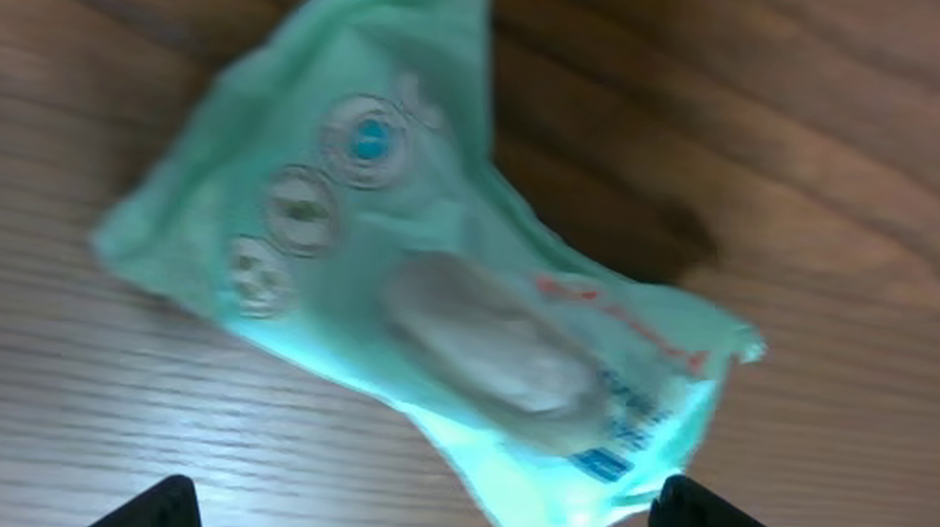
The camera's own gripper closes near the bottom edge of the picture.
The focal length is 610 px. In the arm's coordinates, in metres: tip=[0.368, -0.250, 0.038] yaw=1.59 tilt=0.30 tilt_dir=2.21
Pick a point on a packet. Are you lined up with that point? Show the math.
Packet: at (437, 318)
Spot straight below the gripper: (369, 392)
Error right in the image ≈ 0.008 m
Error up in the image ≈ 0.027 m
Image right, in the arm's axes = (cos(yaw), sin(yaw)) = (cos(1.59), sin(1.59)) = (-0.019, 1.000)
Image up, in the arm's axes = (-sin(yaw), cos(yaw)) = (-1.000, -0.019)
Move = error right × image right + error up × image up = 0.008 × (-0.019, 1.000) + 0.027 × (-1.000, -0.019) = (-0.027, 0.007) m
New position = tip + move = (0.368, -0.250) + (-0.027, 0.007) = (0.341, -0.243) m
Distance to move = √((-0.027)² + 0.007²) = 0.028 m
Lined up (within 0.02 m)? 0.028 ≥ 0.02, so no
